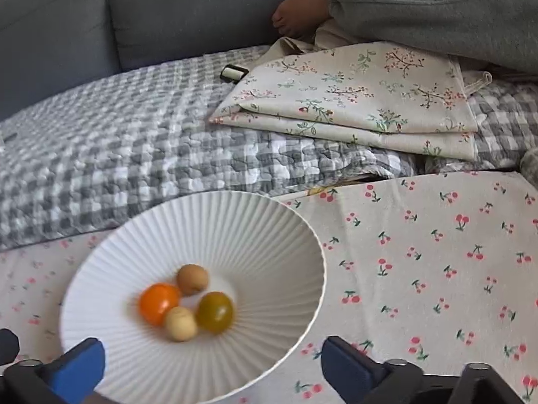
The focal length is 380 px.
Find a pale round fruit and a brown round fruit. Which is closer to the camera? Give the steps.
Pale round fruit: at (180, 324), depth ≈ 27.9 cm
Brown round fruit: at (191, 278), depth ≈ 30.9 cm
Depths: 27.9 < 30.9
Closer: pale round fruit
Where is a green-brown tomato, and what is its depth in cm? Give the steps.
Pixel: (215, 311)
Edge pixels: (215, 291), (215, 334)
Apparent span = 334 − 291 = 43 px
True span ≈ 3.2 cm
Distance = focal length × true span ÷ apparent span = 380 × 3.2 ÷ 43 = 28.3 cm
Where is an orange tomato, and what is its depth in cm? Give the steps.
Pixel: (158, 304)
Edge pixels: (143, 320), (171, 284)
Apparent span = √((171 − 143)² + (320 − 284)²) = 46 px
True span ≈ 3.7 cm
Distance = focal length × true span ÷ apparent span = 380 × 3.7 ÷ 46 = 30.6 cm
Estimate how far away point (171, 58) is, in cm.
77.1
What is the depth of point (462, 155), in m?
0.315
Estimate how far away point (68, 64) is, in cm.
81.6
